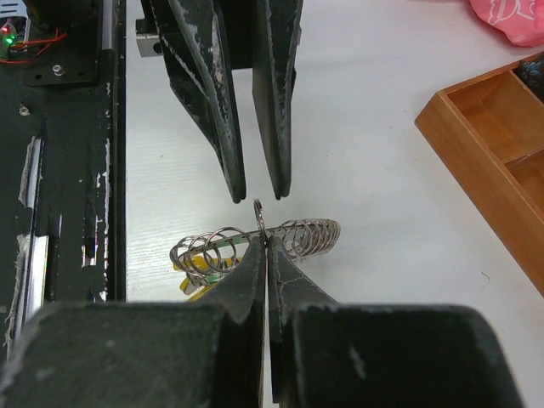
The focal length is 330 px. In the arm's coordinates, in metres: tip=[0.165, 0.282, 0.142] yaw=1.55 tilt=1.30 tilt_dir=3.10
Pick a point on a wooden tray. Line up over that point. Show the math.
Wooden tray: at (476, 183)
Going straight down, the gripper lands at: (255, 290)
Offset right in the image ≈ 0.201 m
Offset up in the image ≈ 0.096 m
Image right, in the arm's axes = (cos(yaw), sin(yaw)) = (cos(1.55), sin(1.55)) = (0.021, 1.000)
Image up, in the arm's axes = (-sin(yaw), cos(yaw)) = (-1.000, 0.021)
Move = offset right · image right + offset up · image up = 0.201 · (0.021, 1.000) + 0.096 · (-1.000, 0.021) = (-0.092, 0.203) m
Target = tip + move = (0.165, 0.282) + (-0.092, 0.203) = (0.073, 0.485) m
Distance to move = √((-0.092)² + 0.203²) = 0.223 m
Lined up before moving (within 0.02 m)? 0.223 ≥ 0.02, so no
